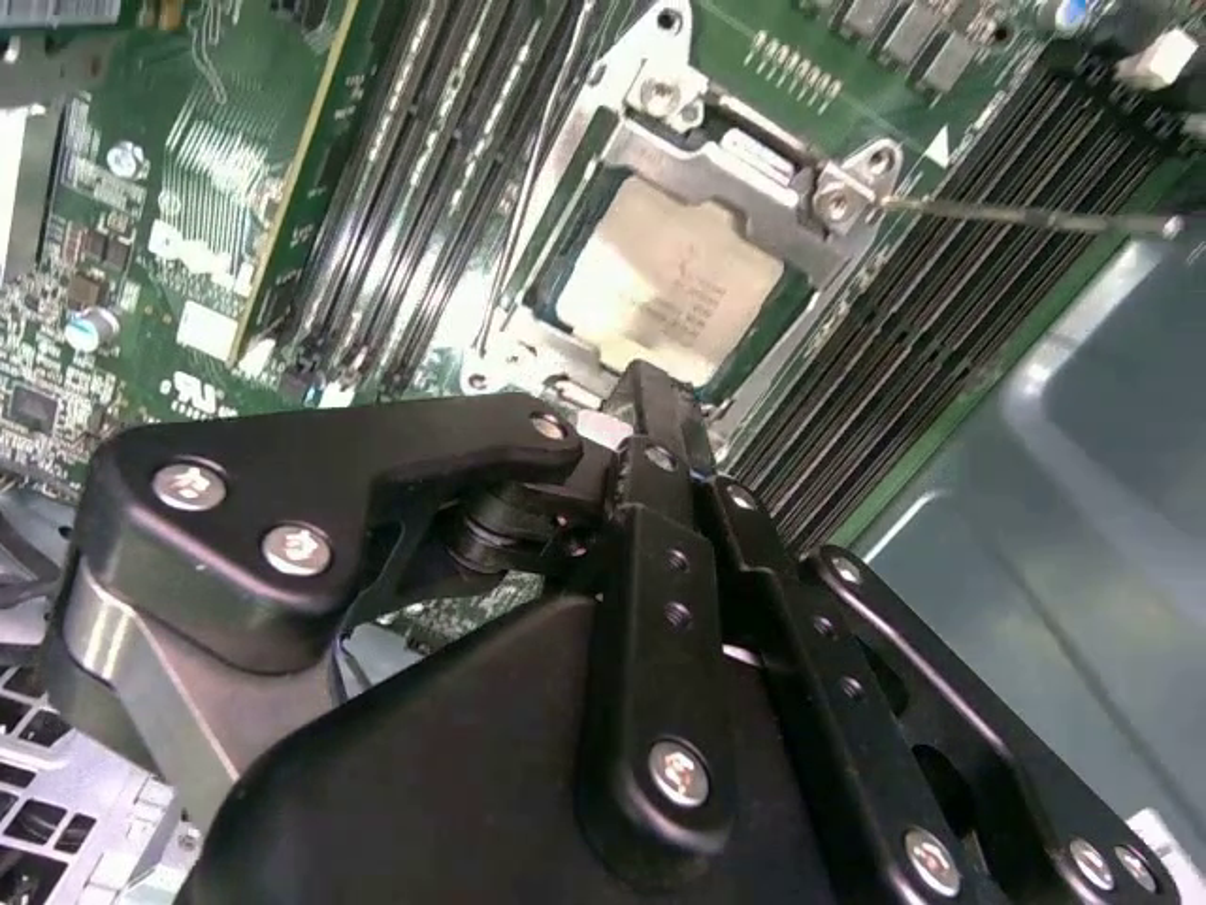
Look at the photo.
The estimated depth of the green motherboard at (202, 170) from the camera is 0.170 metres.
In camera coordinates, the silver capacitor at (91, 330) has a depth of 0.181 metres.
